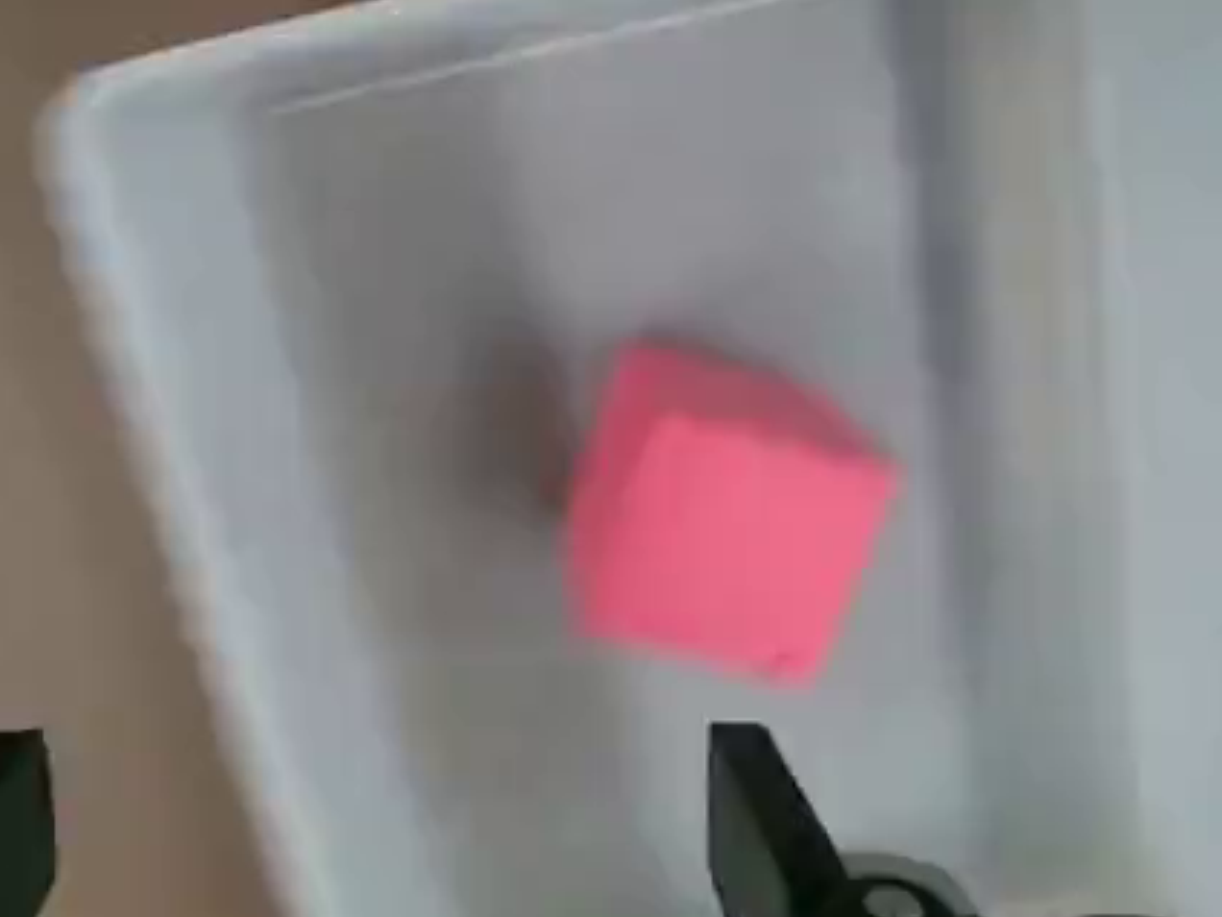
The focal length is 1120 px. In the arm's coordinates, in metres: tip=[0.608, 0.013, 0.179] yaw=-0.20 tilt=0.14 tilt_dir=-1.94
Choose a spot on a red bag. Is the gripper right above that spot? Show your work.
Red bag: pixel (724, 508)
Spot straight below the gripper: (436, 385)
Gap right in the picture ≈ 0.069 m
Gap up in the picture ≈ -0.010 m
Picture right, in the arm's axes = (cos(yaw), sin(yaw)) = (cos(-0.20), sin(-0.20)) = (0.980, -0.199)
Picture up, in the arm's axes = (-sin(yaw), cos(yaw)) = (0.199, 0.980)
Move = gap right · picture right + gap up · picture up = 0.069 · (0.980, -0.199) + (-0.010) · (0.199, 0.980) = (0.066, -0.024) m
Target = tip + move = (0.608, 0.013) + (0.066, -0.024) = (0.674, -0.011) m
Length of the move = √(0.066² + (-0.024)²) = 0.070 m
Lined up (within 0.02 m)? 0.070 ≥ 0.02, so no
